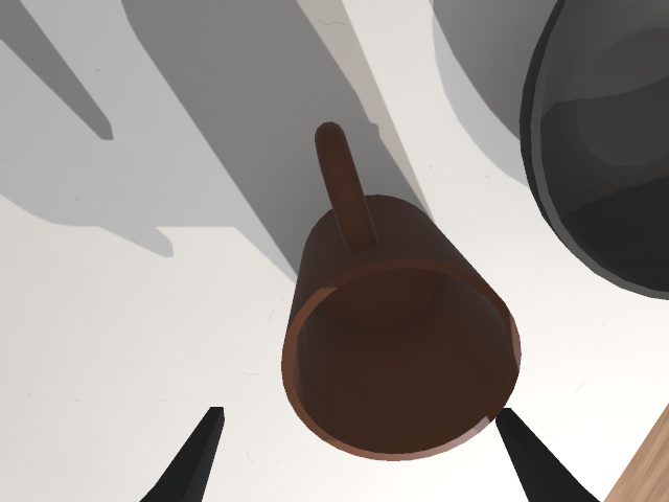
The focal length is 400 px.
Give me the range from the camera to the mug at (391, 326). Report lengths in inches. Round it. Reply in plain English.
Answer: That's 8 inches.
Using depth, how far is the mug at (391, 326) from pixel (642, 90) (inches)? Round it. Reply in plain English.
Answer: Straight line: 6 inches.
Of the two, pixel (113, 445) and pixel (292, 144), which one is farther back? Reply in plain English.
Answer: Pixel (113, 445) is the more distant one.
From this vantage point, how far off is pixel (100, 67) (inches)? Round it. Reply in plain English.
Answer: 7 inches.
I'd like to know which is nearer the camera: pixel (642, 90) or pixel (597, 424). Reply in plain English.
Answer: Going with pixel (642, 90).
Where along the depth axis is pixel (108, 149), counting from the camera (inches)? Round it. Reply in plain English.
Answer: 7 inches or so.
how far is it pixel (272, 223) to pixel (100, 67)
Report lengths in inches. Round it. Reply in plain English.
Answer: About 4 inches.
